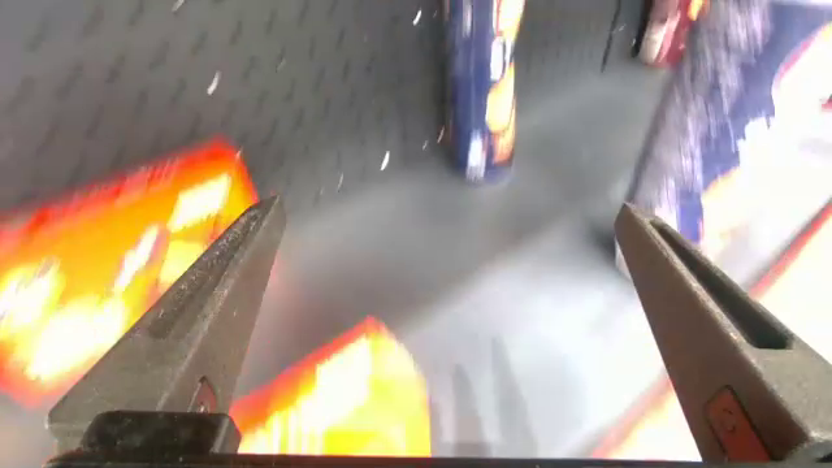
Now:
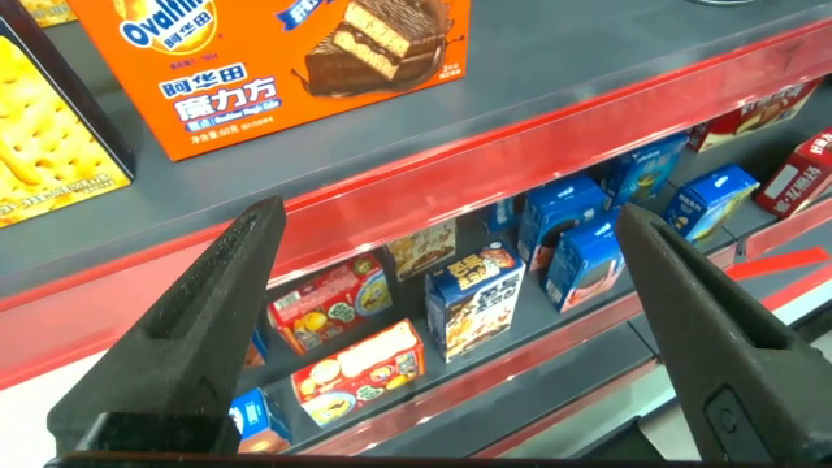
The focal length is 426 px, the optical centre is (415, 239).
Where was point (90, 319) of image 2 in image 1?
out of view
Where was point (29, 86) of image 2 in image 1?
out of view
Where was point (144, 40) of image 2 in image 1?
out of view
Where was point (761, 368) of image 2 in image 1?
on the gripper
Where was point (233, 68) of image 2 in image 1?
out of view
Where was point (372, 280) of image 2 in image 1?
out of view
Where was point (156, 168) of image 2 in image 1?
out of view
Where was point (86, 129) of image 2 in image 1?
out of view
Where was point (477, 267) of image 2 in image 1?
out of view
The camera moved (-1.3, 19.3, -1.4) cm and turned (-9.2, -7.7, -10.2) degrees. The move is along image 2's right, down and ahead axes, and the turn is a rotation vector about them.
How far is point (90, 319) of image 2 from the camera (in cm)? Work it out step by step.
Same point in image 1: out of view, so can't triangulate
Depth by eye ≈ 18.2 cm
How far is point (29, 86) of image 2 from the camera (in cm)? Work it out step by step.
Same point in image 1: out of view, so can't triangulate
Depth by eye ≈ 15.9 cm
